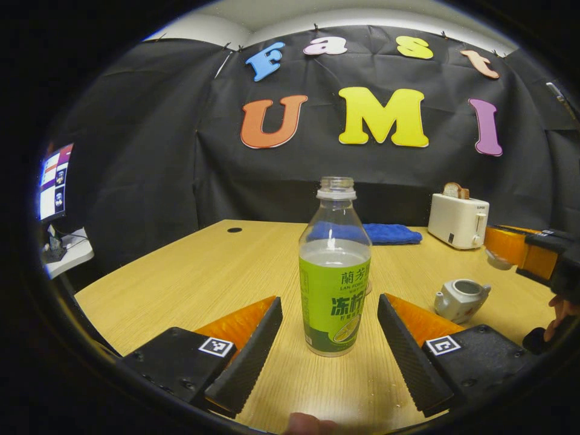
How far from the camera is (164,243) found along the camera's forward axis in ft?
2.461

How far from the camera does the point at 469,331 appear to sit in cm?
4.7

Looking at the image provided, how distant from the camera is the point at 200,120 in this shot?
0.807 meters

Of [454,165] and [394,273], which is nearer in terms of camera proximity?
[394,273]

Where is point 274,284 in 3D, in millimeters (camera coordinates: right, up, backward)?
(-31, -132, -323)

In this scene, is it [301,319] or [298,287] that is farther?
[298,287]

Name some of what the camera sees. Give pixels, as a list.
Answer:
- lit monitor [54, 181]
- side desk [66, 257]

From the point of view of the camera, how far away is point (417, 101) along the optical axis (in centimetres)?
50.3

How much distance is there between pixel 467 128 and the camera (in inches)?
17.63

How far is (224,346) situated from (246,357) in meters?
0.013

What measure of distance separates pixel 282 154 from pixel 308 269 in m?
0.660

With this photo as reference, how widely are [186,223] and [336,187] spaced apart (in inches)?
35.18

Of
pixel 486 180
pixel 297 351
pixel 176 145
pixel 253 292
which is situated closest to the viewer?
pixel 297 351

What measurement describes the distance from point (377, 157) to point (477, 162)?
0.459 m

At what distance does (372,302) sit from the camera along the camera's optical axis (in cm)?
24.3

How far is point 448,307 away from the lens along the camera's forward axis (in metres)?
0.146

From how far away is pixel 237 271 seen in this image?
37.2 centimetres

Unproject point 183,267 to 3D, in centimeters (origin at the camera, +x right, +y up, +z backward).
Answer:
(-24.7, -12.3, -37.6)
